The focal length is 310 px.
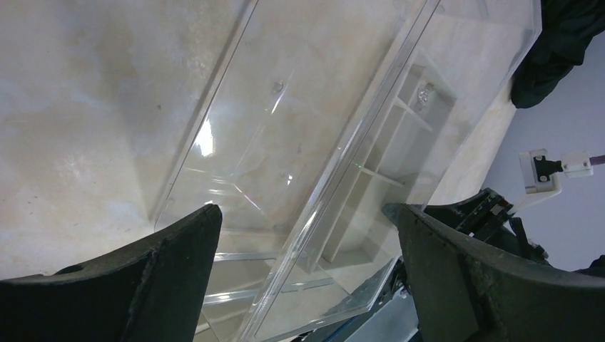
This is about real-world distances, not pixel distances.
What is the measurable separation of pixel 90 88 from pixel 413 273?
0.547 ft

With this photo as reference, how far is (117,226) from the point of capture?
18.3 cm

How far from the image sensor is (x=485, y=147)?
617 millimetres

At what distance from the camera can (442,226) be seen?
11.0 cm

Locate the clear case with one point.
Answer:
(285,142)

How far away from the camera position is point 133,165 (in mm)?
173

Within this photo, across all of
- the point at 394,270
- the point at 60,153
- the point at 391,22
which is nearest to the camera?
the point at 60,153

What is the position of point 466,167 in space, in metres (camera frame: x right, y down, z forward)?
(0.310, -0.008, 0.596)

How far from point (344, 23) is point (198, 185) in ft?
0.52

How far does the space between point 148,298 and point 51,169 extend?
0.361ft

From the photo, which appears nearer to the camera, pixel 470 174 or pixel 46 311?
pixel 46 311

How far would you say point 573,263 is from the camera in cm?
72.6

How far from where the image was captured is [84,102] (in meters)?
0.14

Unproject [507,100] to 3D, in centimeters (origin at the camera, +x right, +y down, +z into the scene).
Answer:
(37.5, -13.3, 57.2)

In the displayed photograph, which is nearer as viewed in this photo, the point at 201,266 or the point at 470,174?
the point at 201,266

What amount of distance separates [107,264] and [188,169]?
5.01 inches

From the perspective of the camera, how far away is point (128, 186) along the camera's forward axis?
6.93 inches

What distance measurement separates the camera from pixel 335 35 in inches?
8.90
